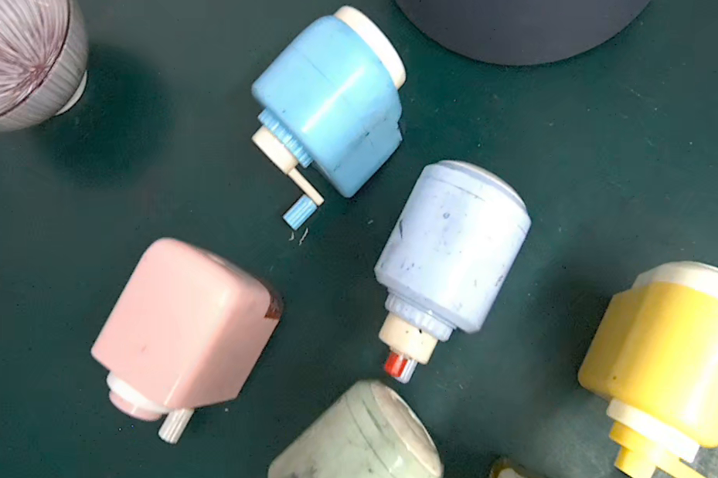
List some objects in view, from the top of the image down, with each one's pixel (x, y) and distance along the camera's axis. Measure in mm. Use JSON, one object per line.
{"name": "blue bottle", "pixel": [330, 100], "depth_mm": 249}
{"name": "pink bottle", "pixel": [189, 327], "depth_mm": 241}

